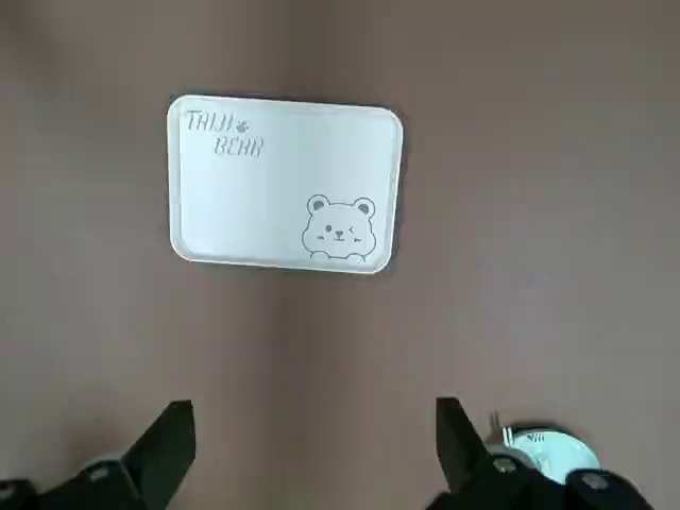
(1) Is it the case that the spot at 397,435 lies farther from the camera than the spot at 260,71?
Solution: Yes
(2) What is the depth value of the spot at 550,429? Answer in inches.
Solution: 24.6 inches
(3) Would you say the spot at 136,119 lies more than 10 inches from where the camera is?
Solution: Yes
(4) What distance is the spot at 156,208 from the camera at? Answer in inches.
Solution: 22.7 inches
